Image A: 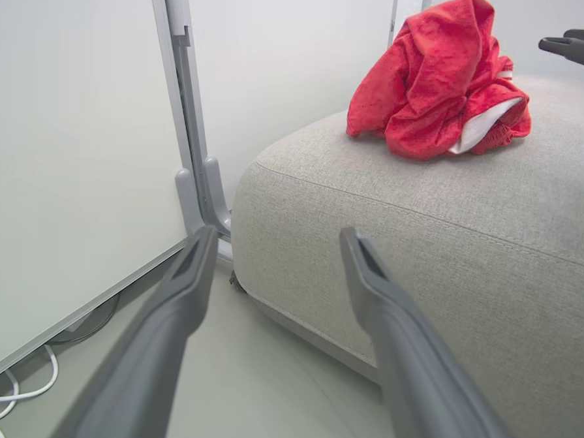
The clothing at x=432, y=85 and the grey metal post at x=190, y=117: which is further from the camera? the grey metal post
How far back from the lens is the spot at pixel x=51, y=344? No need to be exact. 23 inches
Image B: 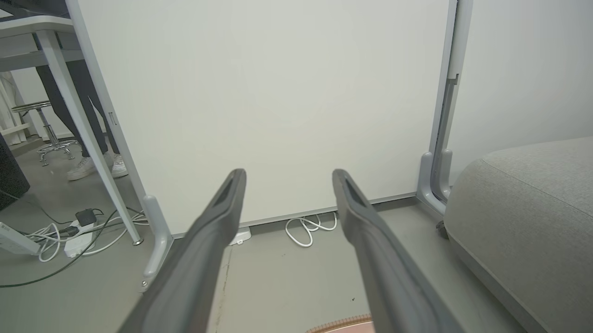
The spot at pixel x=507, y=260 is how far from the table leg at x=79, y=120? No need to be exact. 48 inches
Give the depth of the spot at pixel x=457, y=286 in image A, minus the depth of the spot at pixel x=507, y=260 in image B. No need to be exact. -5 inches
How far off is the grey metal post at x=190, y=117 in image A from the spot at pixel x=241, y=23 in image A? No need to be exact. 9 inches
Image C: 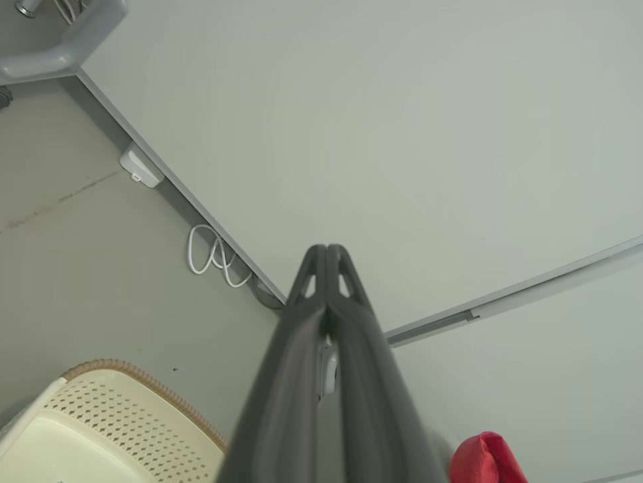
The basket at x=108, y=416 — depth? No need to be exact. 18 inches
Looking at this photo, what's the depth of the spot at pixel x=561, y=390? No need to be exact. 40 inches
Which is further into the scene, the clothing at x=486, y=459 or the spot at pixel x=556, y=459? the spot at pixel x=556, y=459
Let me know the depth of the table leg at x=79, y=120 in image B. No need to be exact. 28 inches
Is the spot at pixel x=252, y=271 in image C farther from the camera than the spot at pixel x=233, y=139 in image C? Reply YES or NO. YES
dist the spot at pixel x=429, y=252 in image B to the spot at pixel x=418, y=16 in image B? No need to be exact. 28 inches
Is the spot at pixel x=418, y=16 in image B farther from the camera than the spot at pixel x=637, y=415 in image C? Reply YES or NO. NO
